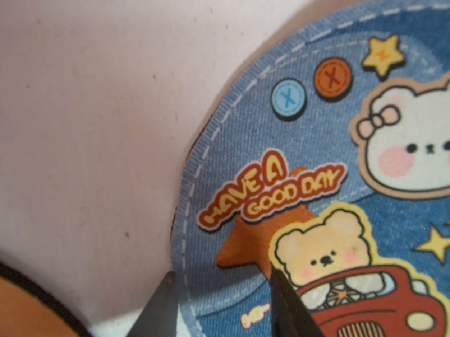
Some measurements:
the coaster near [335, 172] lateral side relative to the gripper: right
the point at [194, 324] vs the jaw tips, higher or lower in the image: lower
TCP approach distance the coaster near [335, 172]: 1.7 cm
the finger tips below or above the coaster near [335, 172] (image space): below
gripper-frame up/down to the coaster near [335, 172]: up 3.9 cm
